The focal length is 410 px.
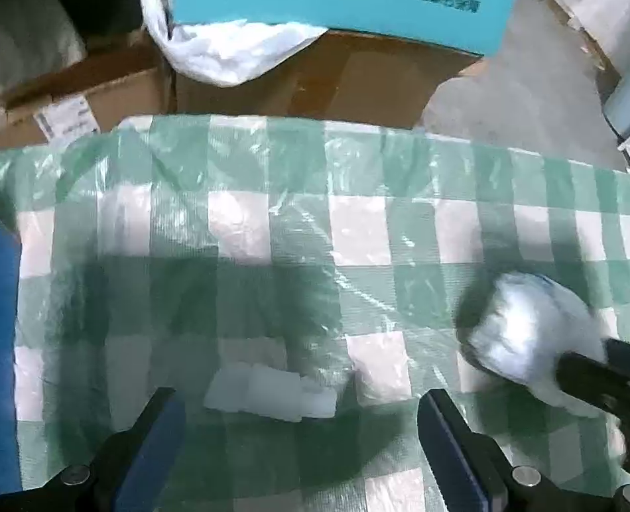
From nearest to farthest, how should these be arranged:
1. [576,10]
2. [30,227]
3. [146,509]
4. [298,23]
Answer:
[146,509] → [30,227] → [298,23] → [576,10]

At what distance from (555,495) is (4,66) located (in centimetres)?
71.6

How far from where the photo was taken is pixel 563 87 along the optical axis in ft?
3.331

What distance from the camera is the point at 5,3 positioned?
1.203ft

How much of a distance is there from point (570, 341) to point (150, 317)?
18.5 centimetres

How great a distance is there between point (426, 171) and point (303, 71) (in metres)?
0.254

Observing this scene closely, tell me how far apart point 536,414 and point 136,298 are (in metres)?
0.217

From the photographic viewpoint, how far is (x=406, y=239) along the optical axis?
8.14 inches

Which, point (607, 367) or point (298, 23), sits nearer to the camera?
point (607, 367)

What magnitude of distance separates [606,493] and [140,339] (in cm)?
29.4

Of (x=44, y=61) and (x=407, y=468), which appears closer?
(x=407, y=468)

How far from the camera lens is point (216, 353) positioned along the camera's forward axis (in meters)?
0.159

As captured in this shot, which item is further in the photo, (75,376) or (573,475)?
(573,475)

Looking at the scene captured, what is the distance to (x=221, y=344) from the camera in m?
0.161

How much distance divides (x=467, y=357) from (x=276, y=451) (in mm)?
108

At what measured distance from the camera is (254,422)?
6.08 inches

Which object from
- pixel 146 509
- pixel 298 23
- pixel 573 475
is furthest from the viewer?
pixel 298 23

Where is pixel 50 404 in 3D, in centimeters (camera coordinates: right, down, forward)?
(-11.0, 6.0, 13.4)

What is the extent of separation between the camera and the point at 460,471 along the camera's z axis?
0.077m

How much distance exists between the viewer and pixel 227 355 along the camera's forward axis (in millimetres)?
161

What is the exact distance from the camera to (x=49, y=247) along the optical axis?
16.2 cm

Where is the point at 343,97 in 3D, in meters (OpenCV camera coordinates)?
(0.036, -0.193, 0.466)

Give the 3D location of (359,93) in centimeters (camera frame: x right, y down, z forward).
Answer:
(5.4, -19.7, 46.5)
